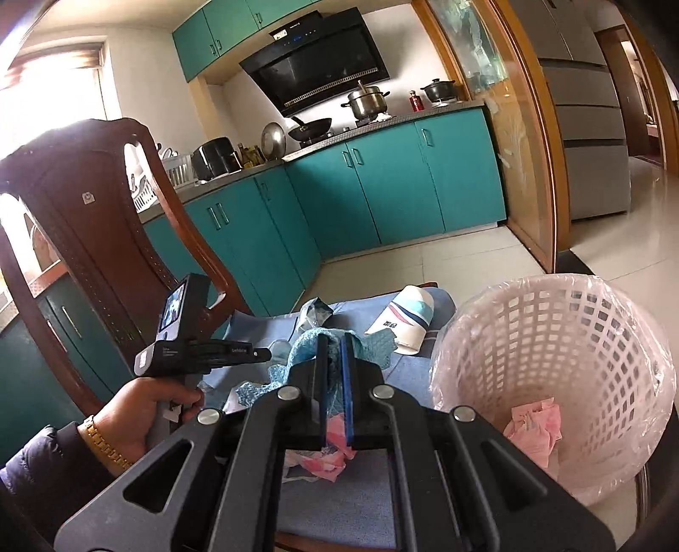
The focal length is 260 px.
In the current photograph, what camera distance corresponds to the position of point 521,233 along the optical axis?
3.791 feet

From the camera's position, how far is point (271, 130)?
1603 mm

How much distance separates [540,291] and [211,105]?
7.152ft

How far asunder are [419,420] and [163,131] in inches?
74.17

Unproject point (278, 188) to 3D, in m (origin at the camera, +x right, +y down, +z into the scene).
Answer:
(-0.330, -0.501, 1.423)

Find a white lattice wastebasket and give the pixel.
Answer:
(565,340)

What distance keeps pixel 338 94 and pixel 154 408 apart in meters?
1.983

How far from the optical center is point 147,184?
30.78 inches

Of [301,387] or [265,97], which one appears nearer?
[301,387]

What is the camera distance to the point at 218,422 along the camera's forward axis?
0.199ft

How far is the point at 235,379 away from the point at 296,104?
1.930 m

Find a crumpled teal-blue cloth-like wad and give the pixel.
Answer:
(310, 344)

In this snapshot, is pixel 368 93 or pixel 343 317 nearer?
pixel 343 317

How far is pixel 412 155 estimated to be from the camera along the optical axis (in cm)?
131.9

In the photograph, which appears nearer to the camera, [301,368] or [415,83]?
[301,368]

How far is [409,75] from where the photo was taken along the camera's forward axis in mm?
1423

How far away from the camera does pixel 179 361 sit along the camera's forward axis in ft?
0.660

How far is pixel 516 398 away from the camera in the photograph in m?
0.314

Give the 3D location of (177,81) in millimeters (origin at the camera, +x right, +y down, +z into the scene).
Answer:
(-1187, -1451, 1266)
